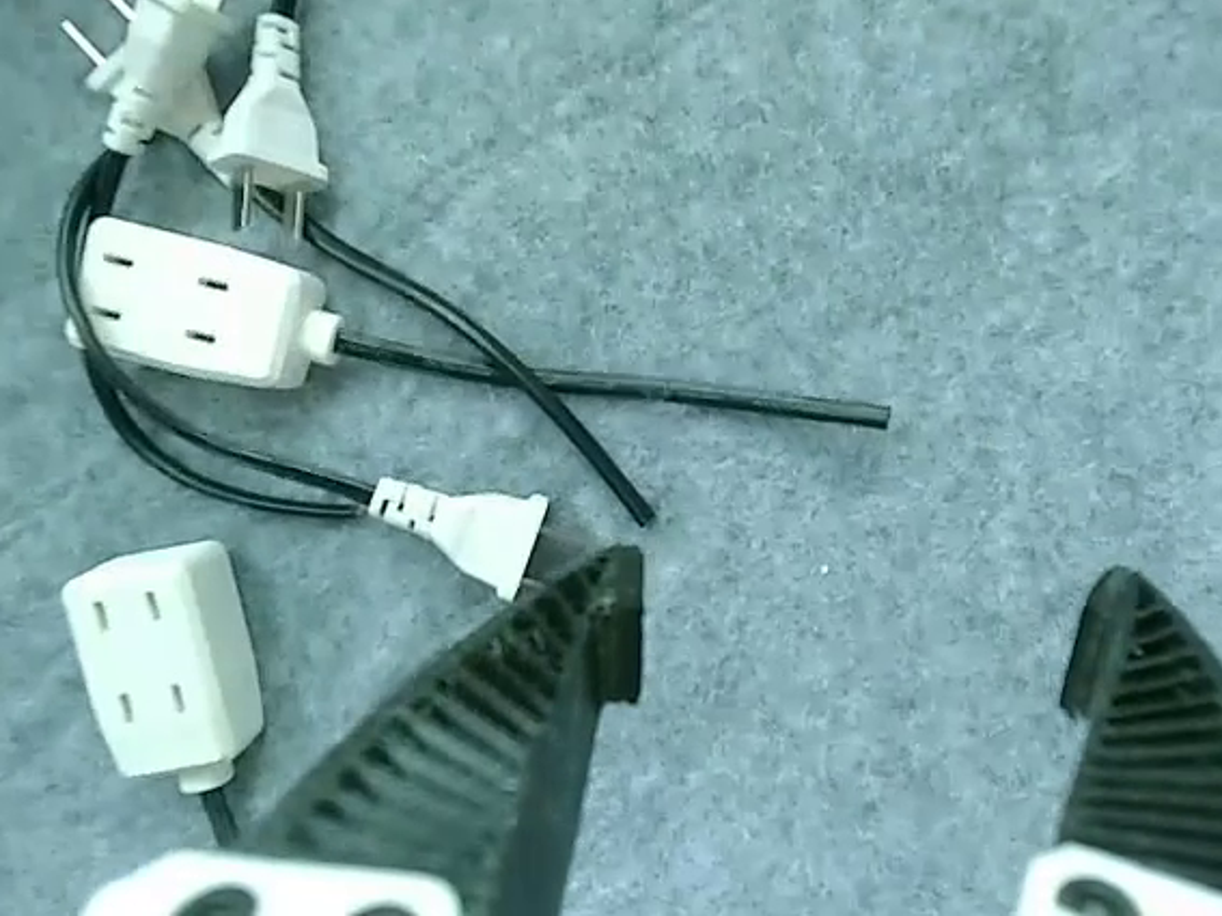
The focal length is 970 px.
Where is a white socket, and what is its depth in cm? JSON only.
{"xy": [201, 302], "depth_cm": 21.5}
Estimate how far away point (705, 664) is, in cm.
22.8
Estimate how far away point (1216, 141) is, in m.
0.224
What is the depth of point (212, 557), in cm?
22.2
